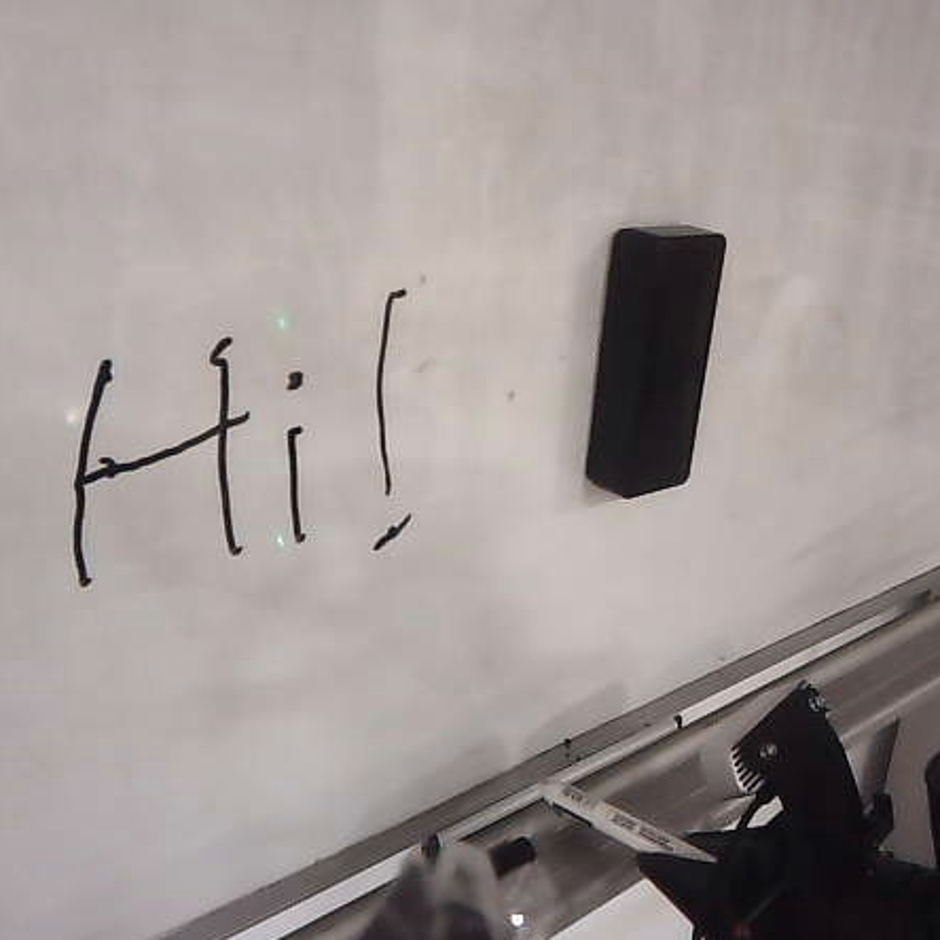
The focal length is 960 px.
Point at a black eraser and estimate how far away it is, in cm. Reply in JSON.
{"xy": [665, 265], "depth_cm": 41.4}
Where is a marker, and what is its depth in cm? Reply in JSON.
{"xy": [568, 799], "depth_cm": 53.5}
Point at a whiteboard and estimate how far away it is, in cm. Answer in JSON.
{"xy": [77, 185], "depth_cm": 28.0}
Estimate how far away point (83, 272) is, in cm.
29.0
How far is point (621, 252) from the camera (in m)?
0.420
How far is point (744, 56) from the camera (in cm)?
42.9
